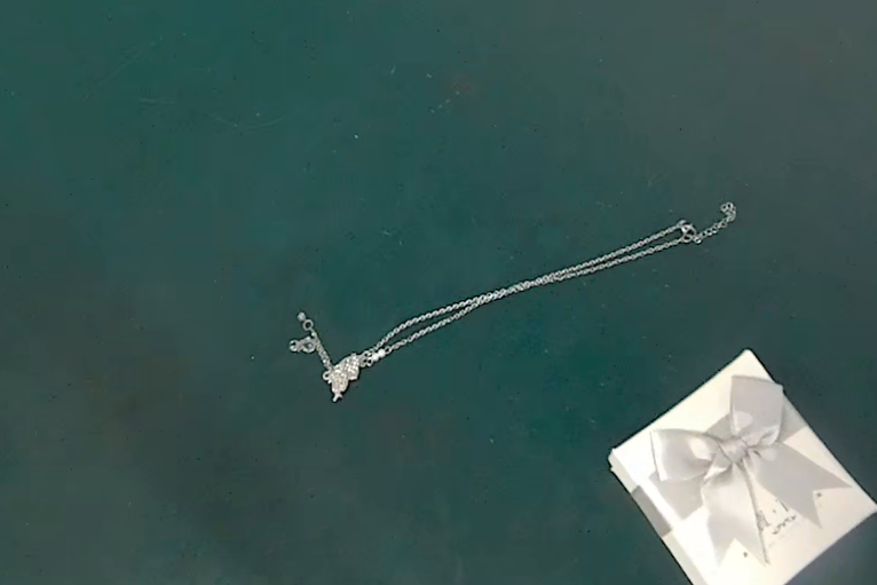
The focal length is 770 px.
Set the gripper width for the white box @ x=743, y=491: how wide is it?
1. 1.0 inches 2. 5.2 inches 3. 1.7 inches 4. 3.0 inches
4.

Estimate how far from the lens the white box @ x=743, y=491 is.
1. 40.6 inches 2. 12.3 inches 3. 22.3 inches 4. 6.8 inches
2.

